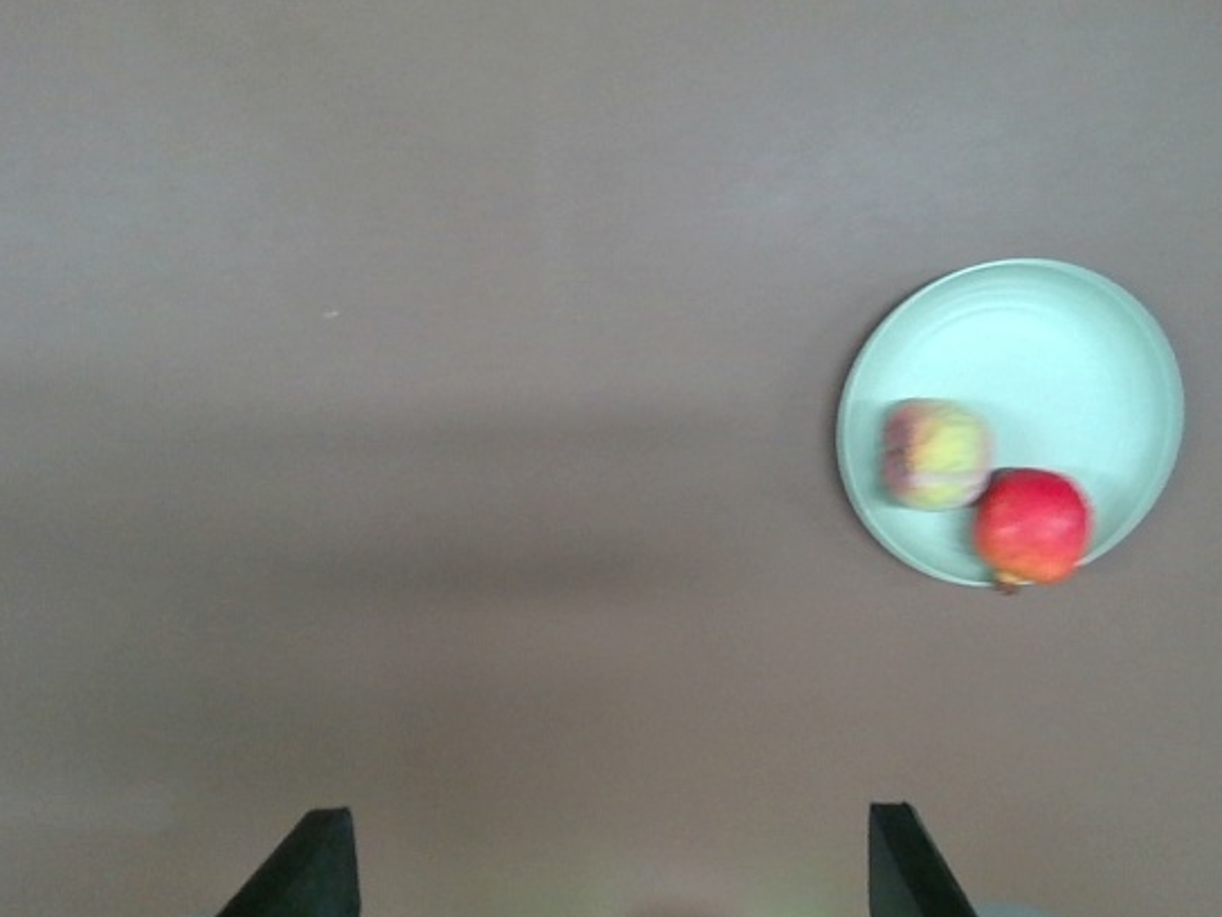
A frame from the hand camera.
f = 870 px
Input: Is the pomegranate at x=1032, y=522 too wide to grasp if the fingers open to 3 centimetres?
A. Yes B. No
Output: A.
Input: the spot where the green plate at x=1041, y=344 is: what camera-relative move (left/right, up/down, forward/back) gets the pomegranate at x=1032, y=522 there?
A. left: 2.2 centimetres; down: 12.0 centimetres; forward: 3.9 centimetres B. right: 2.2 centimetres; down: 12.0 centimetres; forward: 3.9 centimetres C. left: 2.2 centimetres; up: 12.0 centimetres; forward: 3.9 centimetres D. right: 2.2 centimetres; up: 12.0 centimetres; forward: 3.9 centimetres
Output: D.
